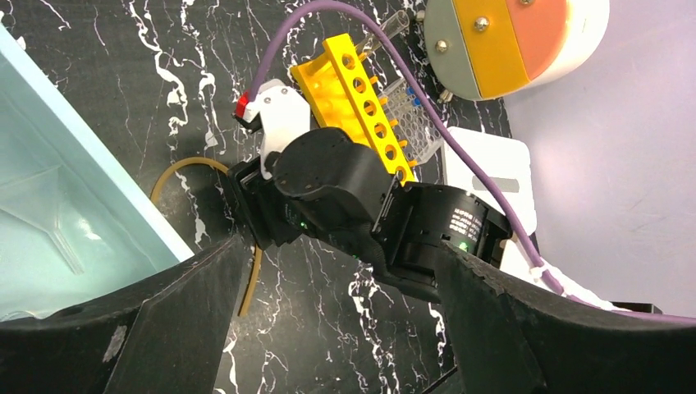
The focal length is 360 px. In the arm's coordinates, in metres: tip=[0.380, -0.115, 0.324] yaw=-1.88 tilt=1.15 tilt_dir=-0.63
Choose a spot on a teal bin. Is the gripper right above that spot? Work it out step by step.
Teal bin: pixel (88, 237)
Where the gripper would land: (183, 253)
Error right in the picture ≈ -0.089 m
Error up in the picture ≈ 0.013 m
Picture right, in the arm's axes = (cos(yaw), sin(yaw)) = (cos(-1.88), sin(-1.88)) = (-0.304, -0.953)
Picture up, in the arm's axes = (-sin(yaw), cos(yaw)) = (0.953, -0.304)
Move = error right × picture right + error up × picture up = -0.089 × (-0.304, -0.953) + 0.013 × (0.953, -0.304) = (0.039, 0.081) m
New position = tip + move = (0.380, -0.115) + (0.039, 0.081) = (0.419, -0.034) m
Distance to move = √(0.039² + 0.081²) = 0.090 m
Lined up (within 0.02 m)? 0.090 ≥ 0.02, so no
